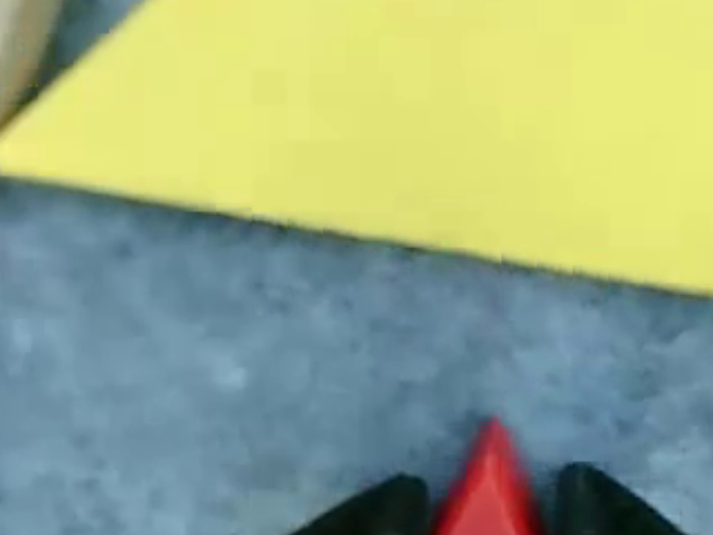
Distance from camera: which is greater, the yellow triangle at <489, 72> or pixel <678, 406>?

pixel <678, 406>

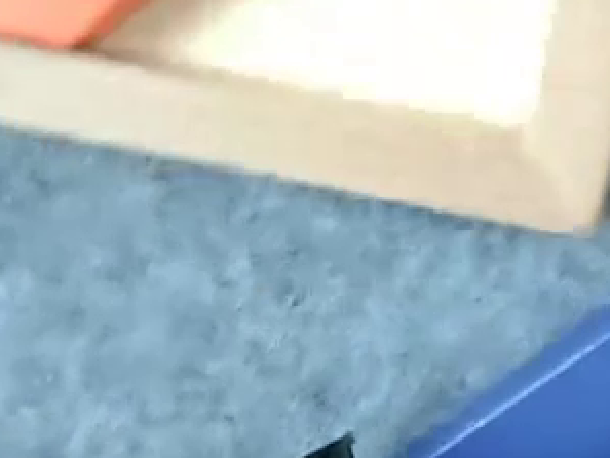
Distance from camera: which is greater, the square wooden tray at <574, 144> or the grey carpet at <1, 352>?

grey carpet

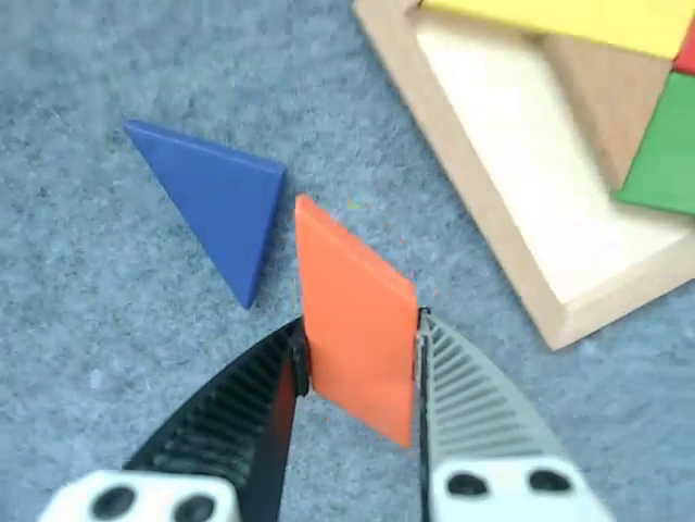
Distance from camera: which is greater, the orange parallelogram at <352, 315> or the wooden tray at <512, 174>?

wooden tray

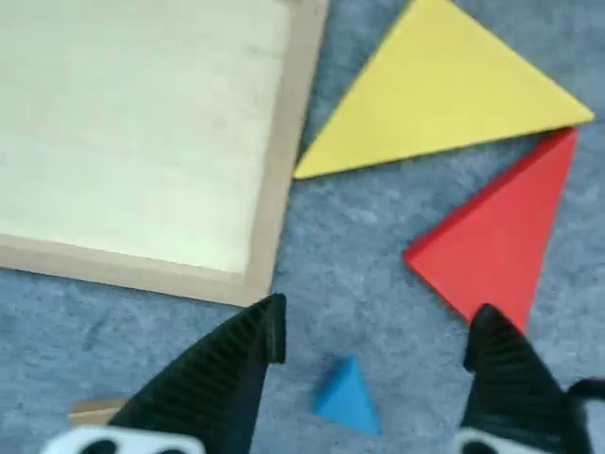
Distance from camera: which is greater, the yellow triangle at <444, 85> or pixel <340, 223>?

pixel <340, 223>

